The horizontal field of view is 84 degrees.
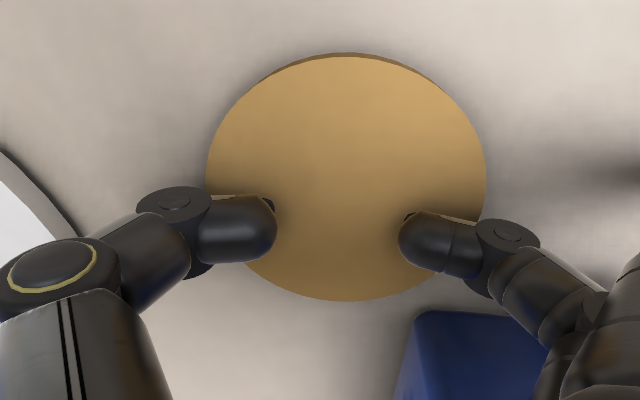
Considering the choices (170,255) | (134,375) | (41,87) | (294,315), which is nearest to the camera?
(134,375)

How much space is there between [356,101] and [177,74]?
0.067 m

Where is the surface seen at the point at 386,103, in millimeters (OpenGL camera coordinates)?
(23, 33, -121)

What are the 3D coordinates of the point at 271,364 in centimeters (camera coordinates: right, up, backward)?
(-2.9, -9.9, -21.5)

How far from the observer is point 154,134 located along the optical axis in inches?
5.62

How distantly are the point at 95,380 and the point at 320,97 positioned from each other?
0.320 ft

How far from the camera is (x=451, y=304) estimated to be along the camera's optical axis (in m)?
0.180

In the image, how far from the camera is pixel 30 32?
12.6cm

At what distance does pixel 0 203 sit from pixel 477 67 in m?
0.193

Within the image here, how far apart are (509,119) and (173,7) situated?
0.408 feet

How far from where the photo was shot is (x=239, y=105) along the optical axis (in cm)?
12.4

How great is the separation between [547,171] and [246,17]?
12.7 centimetres

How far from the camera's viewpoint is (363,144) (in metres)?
0.129

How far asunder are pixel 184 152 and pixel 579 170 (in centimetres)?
15.8

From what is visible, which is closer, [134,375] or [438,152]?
[134,375]

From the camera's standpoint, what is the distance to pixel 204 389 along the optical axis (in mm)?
233

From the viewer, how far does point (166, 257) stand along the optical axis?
112 mm

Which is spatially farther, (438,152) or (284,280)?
(284,280)

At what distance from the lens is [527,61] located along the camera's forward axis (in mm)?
120

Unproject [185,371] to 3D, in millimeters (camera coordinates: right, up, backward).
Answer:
(-85, -108, -224)

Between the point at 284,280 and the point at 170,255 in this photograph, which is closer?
the point at 170,255

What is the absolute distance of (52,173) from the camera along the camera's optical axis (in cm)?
15.5

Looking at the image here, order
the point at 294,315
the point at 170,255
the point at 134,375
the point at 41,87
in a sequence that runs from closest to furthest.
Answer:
the point at 134,375 → the point at 170,255 → the point at 41,87 → the point at 294,315
